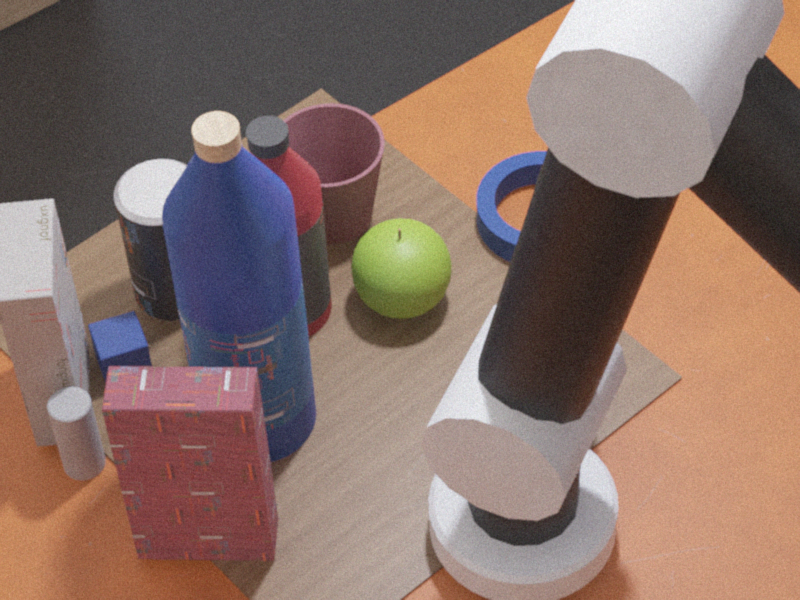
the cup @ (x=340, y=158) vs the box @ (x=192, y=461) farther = the cup
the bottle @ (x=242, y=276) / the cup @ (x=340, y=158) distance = 0.3 metres
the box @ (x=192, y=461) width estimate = 0.1 metres
